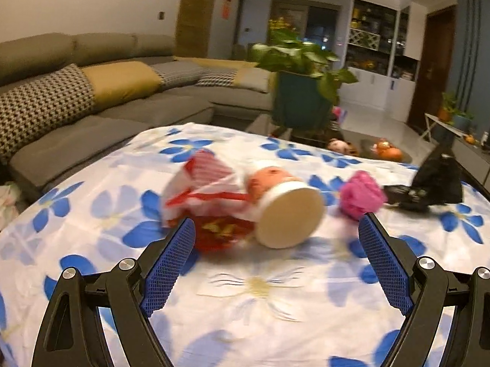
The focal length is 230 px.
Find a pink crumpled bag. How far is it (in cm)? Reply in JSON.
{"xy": [361, 198], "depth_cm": 24.9}
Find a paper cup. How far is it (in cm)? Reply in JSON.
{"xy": [287, 211], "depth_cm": 19.8}
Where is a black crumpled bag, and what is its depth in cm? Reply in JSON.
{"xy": [435, 181], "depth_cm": 26.4}
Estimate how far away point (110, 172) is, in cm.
24.8
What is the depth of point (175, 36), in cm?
229.2
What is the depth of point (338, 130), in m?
0.906
